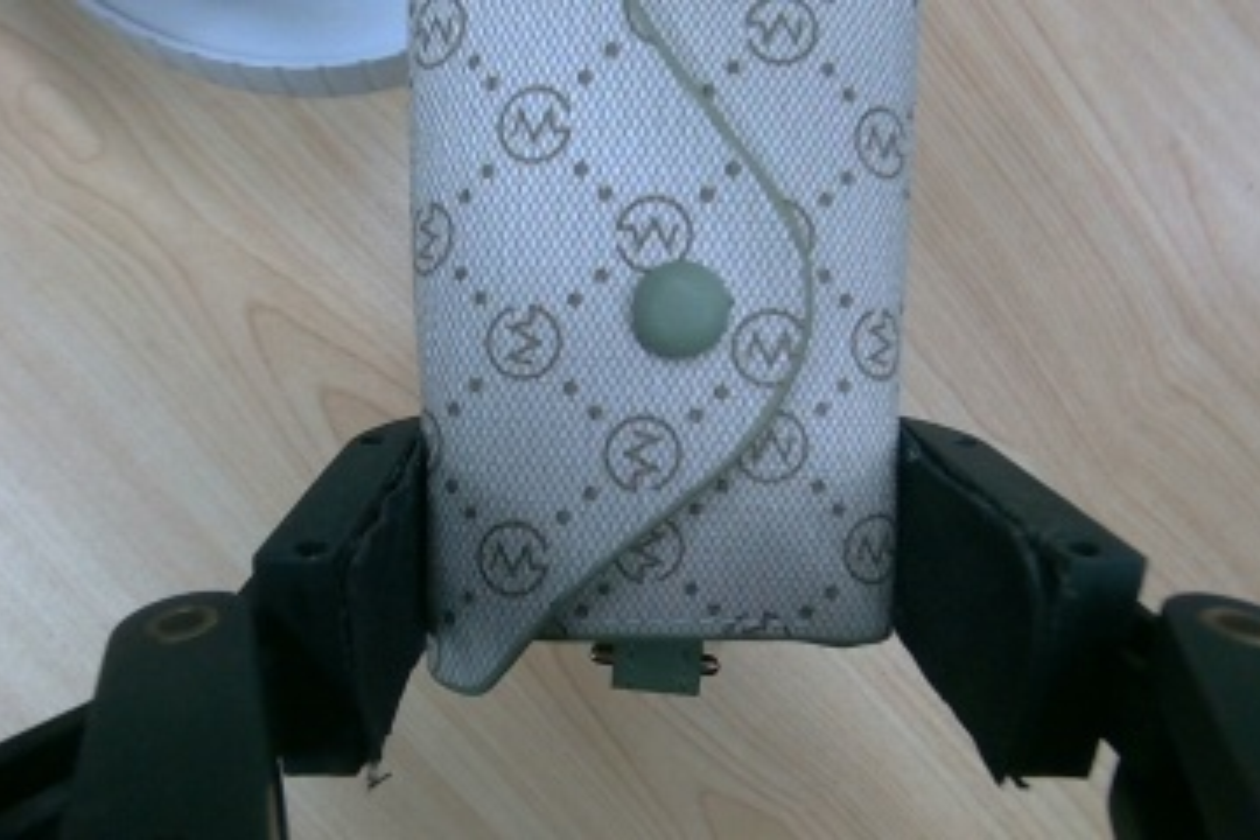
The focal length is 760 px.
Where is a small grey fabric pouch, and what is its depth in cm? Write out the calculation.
Pixel: (659, 330)
Edge pixels: (421, 346), (897, 346)
Span in the image = 897 - 421 = 476 px
Actual span ≈ 5.3 cm
Depth = focal length × actual span / span in the image = 760 × 5.3 / 476 = 8.5 cm
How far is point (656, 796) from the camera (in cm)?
20.5
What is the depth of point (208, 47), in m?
0.180
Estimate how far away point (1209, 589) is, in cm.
21.8
